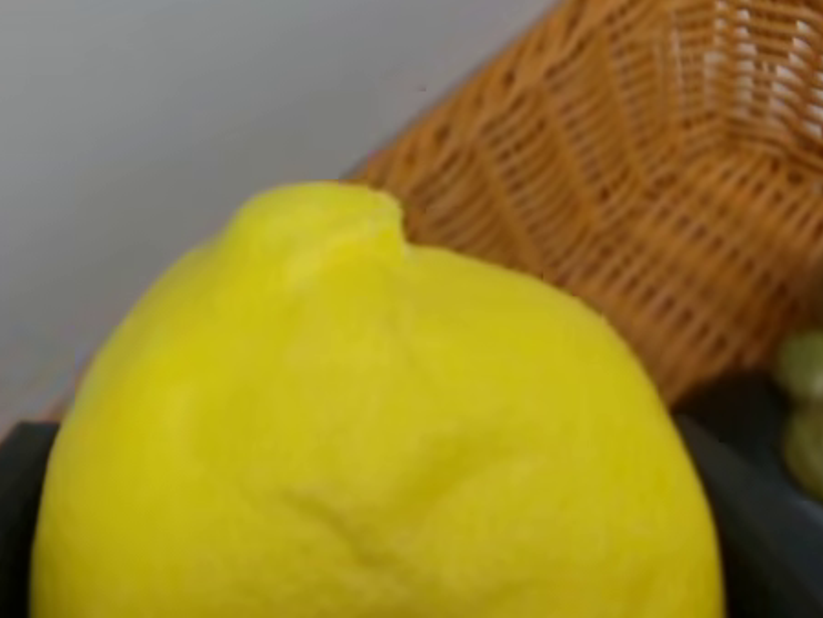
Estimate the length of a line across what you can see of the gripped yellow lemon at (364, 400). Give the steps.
Actual span ~ 4.8 cm
Endpoints: (77, 400), (657, 400)
Span in the image = 657 - 77 = 580 px
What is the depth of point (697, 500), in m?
0.092
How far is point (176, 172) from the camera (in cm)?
21.3
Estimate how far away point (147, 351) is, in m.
0.088
